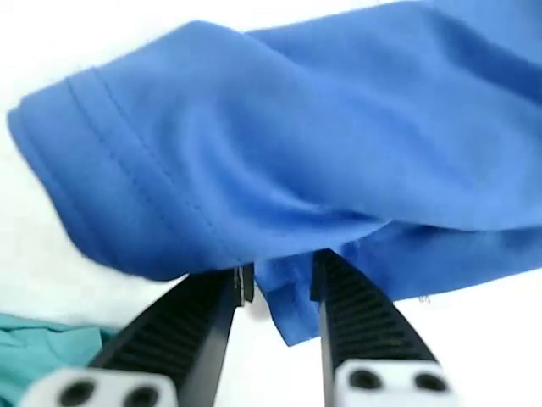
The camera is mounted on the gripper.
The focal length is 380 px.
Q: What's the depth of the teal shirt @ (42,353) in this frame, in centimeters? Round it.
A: Roughly 16 cm.
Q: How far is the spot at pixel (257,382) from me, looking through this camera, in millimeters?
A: Approximately 188 mm.
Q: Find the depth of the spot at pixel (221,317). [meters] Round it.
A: About 0.10 m from the camera.
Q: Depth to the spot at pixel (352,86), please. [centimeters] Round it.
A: 12 cm or so.
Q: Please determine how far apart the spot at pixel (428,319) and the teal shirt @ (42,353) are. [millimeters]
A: It comes to 169 mm.
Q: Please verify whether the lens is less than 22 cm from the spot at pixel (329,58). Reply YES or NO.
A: YES
